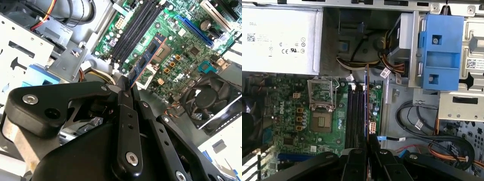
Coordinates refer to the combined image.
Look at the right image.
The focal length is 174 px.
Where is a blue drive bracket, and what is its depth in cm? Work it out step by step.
Pixel: (442, 51)
Endpoints: (436, 90), (442, 15)
Apparent size = √((442 − 436)² + (90 − 15)²) = 75 px
Real size ≈ 8.1 cm
Depth = focal length × real size / apparent size = 174 × 8.1 / 75 = 18.8 cm
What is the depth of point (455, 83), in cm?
18.9
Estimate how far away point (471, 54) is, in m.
0.20
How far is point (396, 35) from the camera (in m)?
0.22
